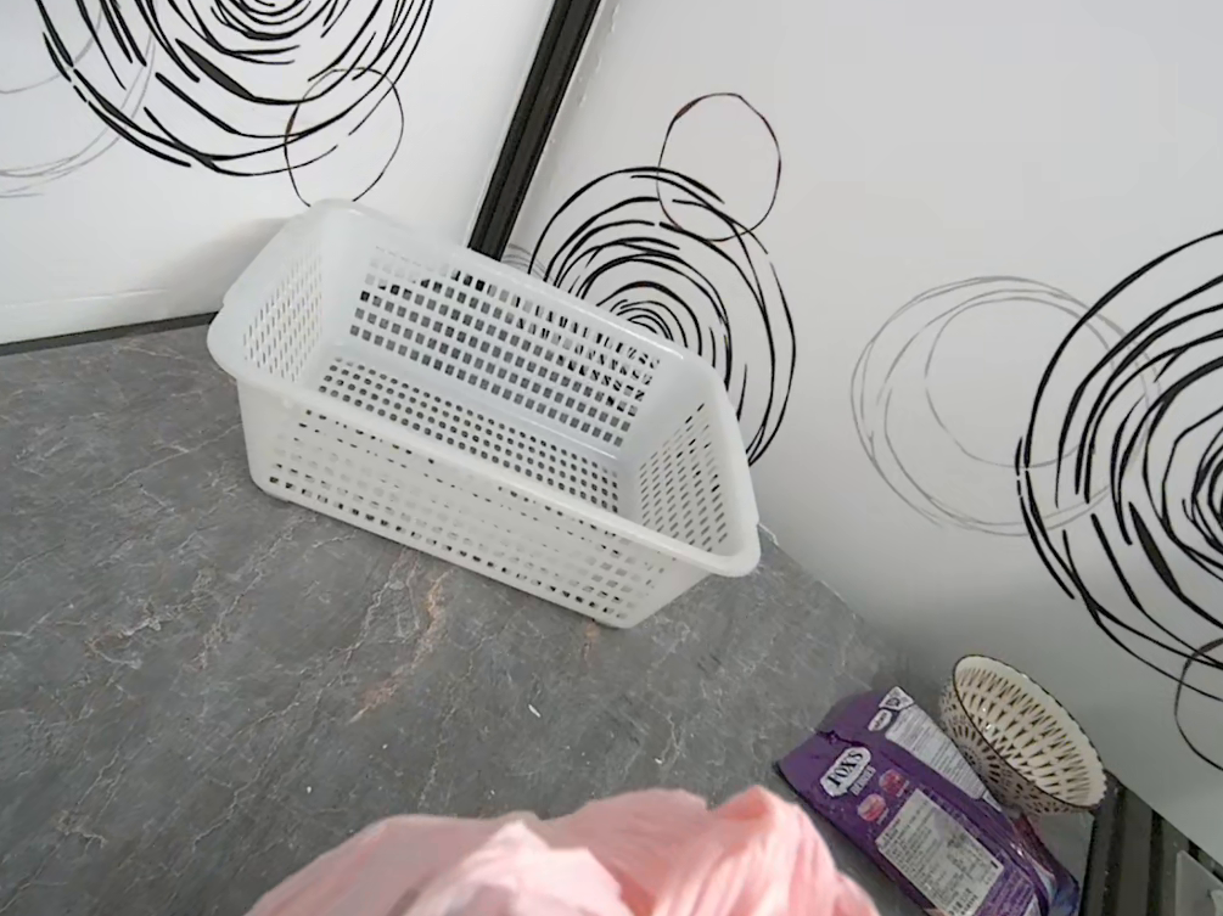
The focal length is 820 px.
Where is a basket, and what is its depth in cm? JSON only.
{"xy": [455, 409], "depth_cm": 68.0}
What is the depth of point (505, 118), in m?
0.815
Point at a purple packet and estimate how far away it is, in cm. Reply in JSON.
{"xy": [876, 774], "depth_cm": 52.3}
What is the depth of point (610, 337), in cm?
67.4
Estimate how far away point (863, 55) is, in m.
0.643
